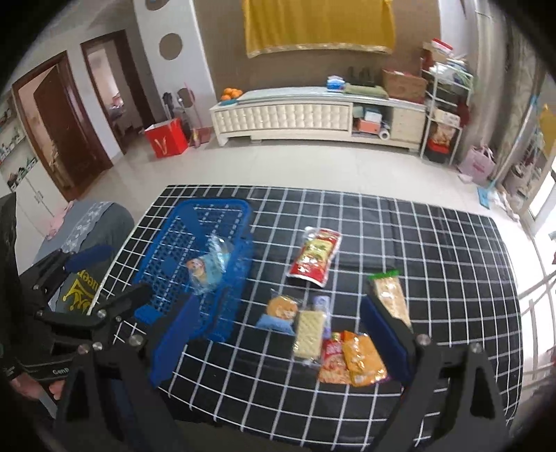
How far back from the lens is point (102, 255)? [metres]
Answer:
0.16m
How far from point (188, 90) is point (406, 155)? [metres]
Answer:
2.10m
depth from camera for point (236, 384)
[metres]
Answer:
0.29m
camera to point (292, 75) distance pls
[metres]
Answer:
1.43m
